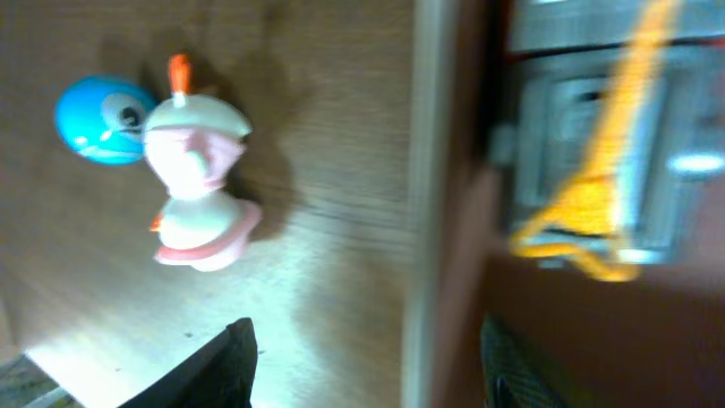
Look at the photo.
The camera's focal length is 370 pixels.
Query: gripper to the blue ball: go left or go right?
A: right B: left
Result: B
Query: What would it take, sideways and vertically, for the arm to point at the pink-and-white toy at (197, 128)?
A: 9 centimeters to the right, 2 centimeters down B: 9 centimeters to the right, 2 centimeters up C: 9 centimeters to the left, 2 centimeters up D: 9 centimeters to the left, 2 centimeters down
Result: C
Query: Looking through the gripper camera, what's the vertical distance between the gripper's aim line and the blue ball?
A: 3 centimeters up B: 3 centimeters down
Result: A
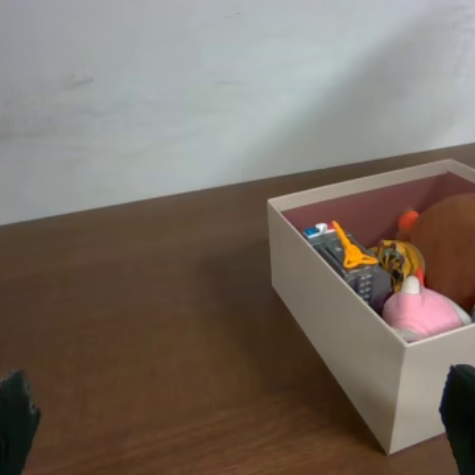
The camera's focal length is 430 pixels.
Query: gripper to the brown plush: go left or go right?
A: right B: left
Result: A
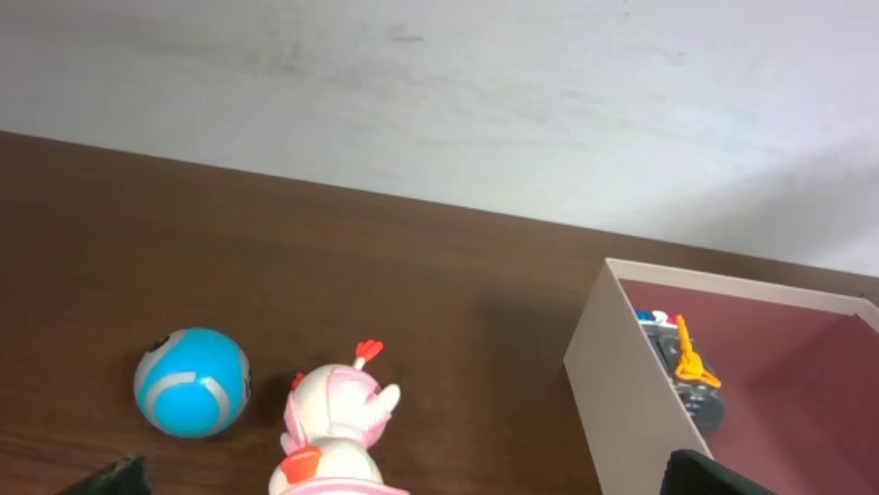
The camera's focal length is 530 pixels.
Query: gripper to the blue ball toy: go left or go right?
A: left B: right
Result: A
